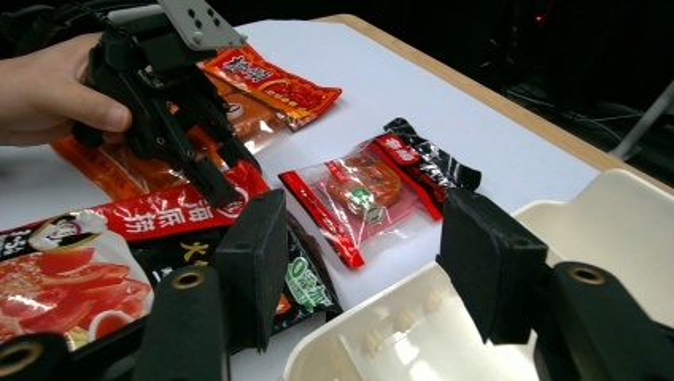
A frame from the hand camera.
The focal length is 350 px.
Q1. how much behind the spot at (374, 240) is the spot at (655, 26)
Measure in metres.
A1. 1.194

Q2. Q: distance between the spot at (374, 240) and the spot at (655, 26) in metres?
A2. 1.930

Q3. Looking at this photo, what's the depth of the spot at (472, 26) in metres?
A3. 1.466

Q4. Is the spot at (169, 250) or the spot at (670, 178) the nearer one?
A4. spot at (169, 250)

